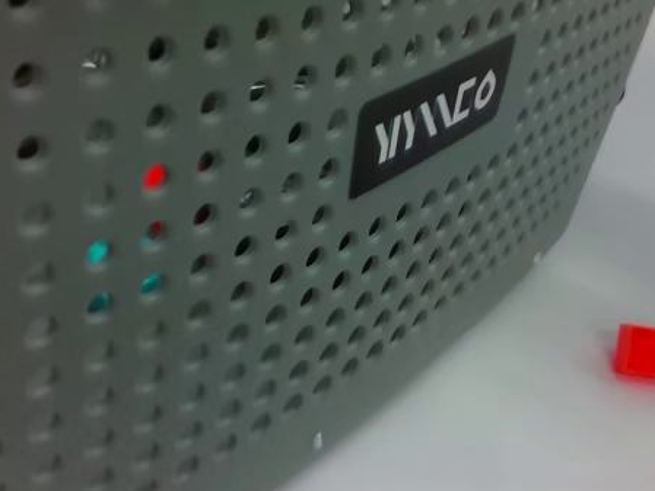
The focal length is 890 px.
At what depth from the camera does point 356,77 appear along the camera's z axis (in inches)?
6.37

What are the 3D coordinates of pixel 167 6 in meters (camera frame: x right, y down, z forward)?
(-0.022, -0.032, 0.122)

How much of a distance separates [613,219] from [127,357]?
0.939ft

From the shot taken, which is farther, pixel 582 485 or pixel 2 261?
pixel 582 485

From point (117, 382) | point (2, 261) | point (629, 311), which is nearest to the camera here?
point (2, 261)

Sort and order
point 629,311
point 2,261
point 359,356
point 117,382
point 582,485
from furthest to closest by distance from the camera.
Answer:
point 629,311 → point 582,485 → point 359,356 → point 117,382 → point 2,261

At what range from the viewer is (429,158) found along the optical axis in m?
0.198

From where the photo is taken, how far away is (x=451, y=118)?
0.649ft

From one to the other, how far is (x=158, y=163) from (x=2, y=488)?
0.196 feet

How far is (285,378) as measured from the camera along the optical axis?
0.634 feet

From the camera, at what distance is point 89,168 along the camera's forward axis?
0.126m

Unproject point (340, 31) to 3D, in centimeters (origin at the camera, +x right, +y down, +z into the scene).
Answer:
(0.2, -3.6, 15.2)

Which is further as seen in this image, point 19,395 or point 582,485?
point 582,485

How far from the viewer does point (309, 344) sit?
7.65 inches

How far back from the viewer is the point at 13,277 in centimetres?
12.5

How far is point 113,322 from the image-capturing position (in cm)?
14.4

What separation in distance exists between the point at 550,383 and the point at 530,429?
0.024 metres

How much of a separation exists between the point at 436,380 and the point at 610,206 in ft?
0.529

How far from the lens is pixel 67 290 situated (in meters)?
0.134

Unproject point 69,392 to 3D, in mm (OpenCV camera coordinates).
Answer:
(-42, 24, 145)

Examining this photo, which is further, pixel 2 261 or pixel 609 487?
pixel 609 487

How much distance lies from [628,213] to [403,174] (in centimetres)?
23.4

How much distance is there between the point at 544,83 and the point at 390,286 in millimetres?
69
